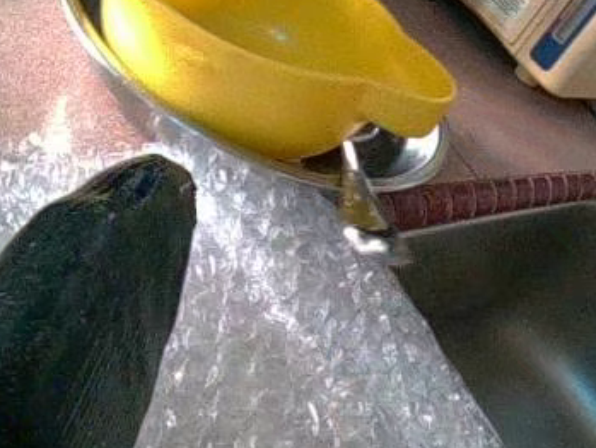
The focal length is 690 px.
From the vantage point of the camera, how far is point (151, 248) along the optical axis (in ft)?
0.291

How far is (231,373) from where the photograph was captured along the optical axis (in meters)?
0.180

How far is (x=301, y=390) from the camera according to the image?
7.28 inches

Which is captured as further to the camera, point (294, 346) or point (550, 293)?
point (550, 293)

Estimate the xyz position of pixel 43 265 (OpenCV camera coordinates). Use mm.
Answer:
(-25, 4, 72)

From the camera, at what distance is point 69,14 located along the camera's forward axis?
0.763 ft

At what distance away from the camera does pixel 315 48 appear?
297 mm

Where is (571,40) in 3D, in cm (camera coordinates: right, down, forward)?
(17.3, -11.6, 40.8)

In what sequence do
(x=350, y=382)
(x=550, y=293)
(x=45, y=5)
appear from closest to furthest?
(x=350, y=382), (x=45, y=5), (x=550, y=293)

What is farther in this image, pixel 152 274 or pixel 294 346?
pixel 294 346

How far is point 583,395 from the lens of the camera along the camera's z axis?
498 mm

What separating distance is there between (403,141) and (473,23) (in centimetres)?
27.2

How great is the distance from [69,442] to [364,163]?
196mm

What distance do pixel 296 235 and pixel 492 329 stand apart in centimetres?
31.7

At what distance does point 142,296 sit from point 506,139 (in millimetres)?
354

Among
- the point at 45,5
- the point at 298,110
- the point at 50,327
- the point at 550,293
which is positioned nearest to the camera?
the point at 50,327

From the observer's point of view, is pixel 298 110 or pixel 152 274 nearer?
pixel 152 274

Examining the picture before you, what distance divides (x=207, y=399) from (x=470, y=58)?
1.168ft

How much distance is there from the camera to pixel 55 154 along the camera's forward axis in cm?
22.2

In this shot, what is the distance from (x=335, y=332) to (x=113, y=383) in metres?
0.130

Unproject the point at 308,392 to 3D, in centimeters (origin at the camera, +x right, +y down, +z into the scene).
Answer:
(0.3, 4.4, 18.5)

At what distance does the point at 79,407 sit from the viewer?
0.070 meters

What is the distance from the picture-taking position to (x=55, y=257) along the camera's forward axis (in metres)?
0.073
